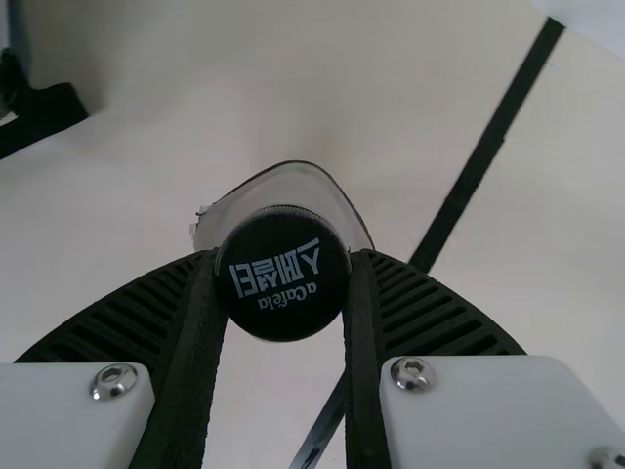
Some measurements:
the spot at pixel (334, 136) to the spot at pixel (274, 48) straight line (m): 0.091
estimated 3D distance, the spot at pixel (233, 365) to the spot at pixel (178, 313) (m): 0.240
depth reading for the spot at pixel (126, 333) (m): 0.082
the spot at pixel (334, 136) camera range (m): 0.322
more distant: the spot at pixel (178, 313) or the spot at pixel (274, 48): spot at pixel (274, 48)
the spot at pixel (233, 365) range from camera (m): 0.310
